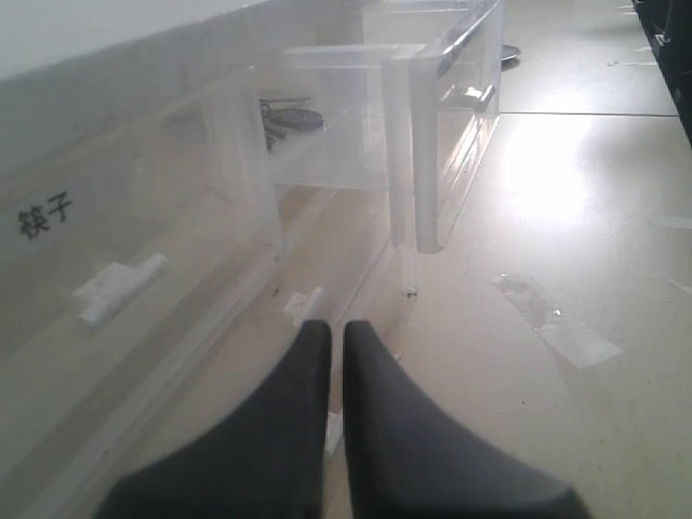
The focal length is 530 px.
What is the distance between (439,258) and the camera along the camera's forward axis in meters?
0.427

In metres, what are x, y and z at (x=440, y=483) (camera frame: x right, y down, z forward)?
(0.010, 0.026, 0.056)

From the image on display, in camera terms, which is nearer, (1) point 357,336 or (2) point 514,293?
(1) point 357,336

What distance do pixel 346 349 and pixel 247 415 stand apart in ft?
0.101

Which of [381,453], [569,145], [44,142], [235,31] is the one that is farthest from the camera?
[569,145]

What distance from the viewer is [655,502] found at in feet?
0.782

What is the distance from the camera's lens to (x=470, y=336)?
344 mm

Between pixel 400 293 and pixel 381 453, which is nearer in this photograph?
pixel 381 453

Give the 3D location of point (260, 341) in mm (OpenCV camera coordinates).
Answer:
(-56, 71, 356)

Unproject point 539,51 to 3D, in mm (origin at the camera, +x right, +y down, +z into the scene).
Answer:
(368, -348, 1014)

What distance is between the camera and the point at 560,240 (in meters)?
0.433

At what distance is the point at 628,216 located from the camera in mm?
457

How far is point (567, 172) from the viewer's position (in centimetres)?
54.5

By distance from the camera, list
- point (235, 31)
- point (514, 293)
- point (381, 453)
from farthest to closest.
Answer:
point (514, 293) → point (235, 31) → point (381, 453)

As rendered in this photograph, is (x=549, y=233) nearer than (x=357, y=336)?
No

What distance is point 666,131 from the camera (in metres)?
0.611

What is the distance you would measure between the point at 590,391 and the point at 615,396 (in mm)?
12

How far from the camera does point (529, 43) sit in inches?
42.43

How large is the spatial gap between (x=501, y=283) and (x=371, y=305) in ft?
0.318

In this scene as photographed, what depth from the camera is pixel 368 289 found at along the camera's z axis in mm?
401

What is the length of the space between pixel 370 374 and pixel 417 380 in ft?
0.778

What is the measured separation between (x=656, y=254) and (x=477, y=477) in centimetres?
41.0

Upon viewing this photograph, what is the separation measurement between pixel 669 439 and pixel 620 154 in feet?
1.250
